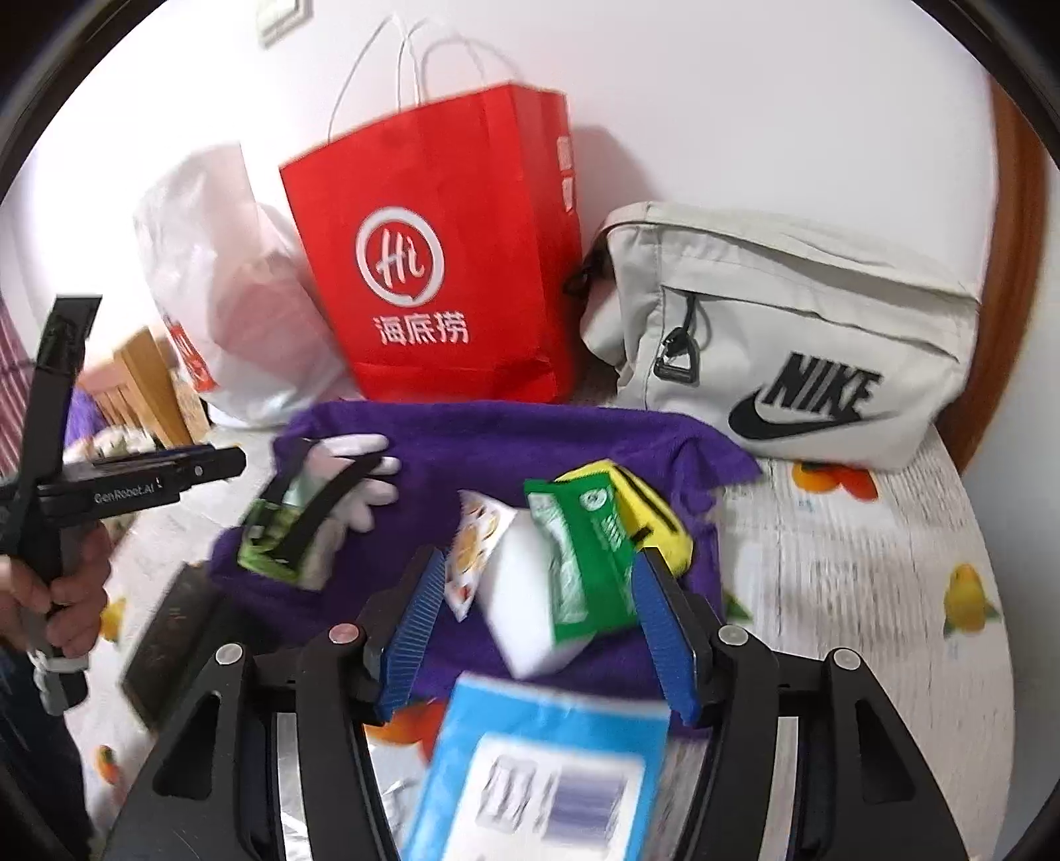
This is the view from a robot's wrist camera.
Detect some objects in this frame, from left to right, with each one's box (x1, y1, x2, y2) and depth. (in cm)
- purple towel: [211, 401, 759, 699]; 33.0 cm
- red paper bag: [281, 83, 582, 402]; 26.4 cm
- white glove: [285, 434, 400, 591]; 28.6 cm
- green snack packet: [524, 473, 637, 642]; 18.7 cm
- yellow and black pouch: [556, 460, 693, 577]; 22.2 cm
- beige Nike bag: [582, 203, 979, 469]; 22.6 cm

